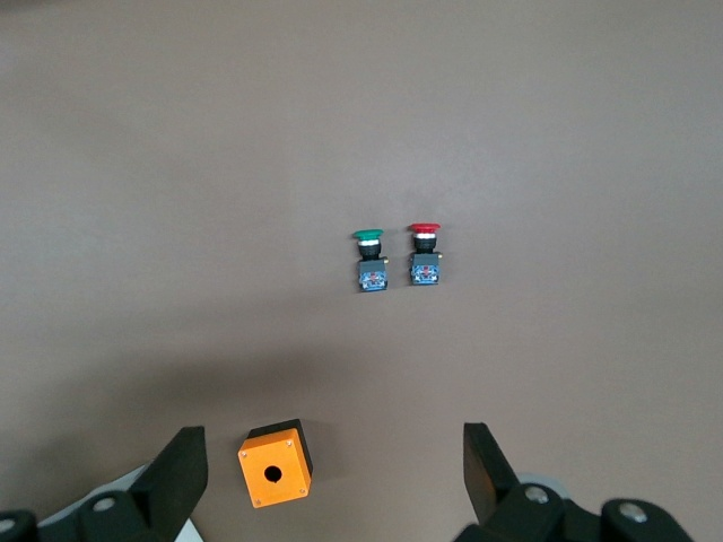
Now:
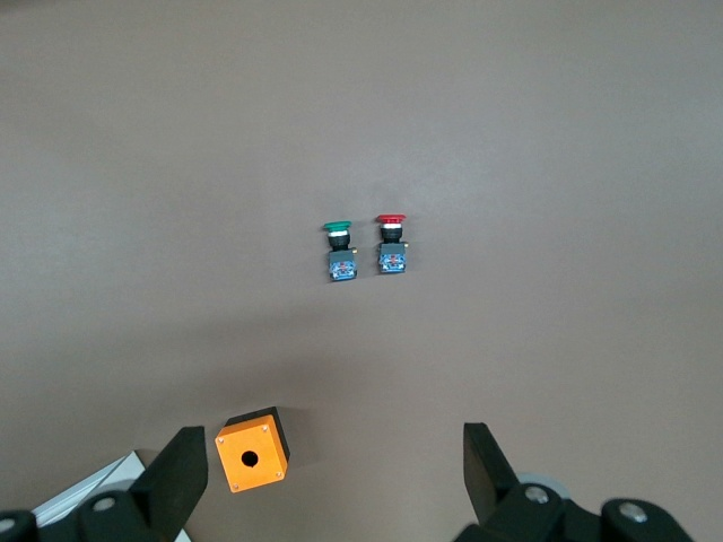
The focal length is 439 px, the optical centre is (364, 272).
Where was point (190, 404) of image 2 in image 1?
[212, 414]
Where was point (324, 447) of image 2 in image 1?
[348, 462]
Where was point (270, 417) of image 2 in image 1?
[294, 431]
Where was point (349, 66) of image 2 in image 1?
[384, 66]
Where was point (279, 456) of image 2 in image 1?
[303, 472]
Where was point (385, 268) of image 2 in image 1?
[418, 279]
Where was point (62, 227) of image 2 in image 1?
[86, 230]
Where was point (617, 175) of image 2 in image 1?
[666, 186]
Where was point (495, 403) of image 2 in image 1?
[528, 422]
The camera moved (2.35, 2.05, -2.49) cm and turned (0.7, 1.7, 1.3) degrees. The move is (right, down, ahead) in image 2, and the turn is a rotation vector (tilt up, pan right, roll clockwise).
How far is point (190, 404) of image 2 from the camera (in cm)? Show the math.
In image 1: (212, 414)
Lens distortion: small
With the camera's turn undone = (212, 414) rotated by (-0.7, -1.7, -1.3) degrees = (200, 425)
Parallax in y = 425 - 404 = 21 px
Pixels from centre = 425 - 272 = 153 px
Depth = (focal length * move down - pixels from centre * move ahead) / parallax = (439 * 2.05 - 153 * (-2.49)) / 21 = (899.95 - (-380.97)) / 21 = 1280.92 / 21 = 61.0 cm
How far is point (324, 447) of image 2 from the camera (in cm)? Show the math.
In image 1: (348, 462)
Lens distortion: small
With the camera's turn undone = (348, 462) rotated by (-0.7, -1.7, -1.3) degrees = (339, 469)
Parallax in y = 469 - 447 = 22 px
Pixels from centre = 469 - 272 = 197 px
Depth = (focal length * move down - pixels from centre * move ahead) / parallax = (439 * 2.05 - 197 * (-2.49)) / 22 = (899.95 - (-490.53)) / 22 = 1390.48 / 22 = 63.2 cm
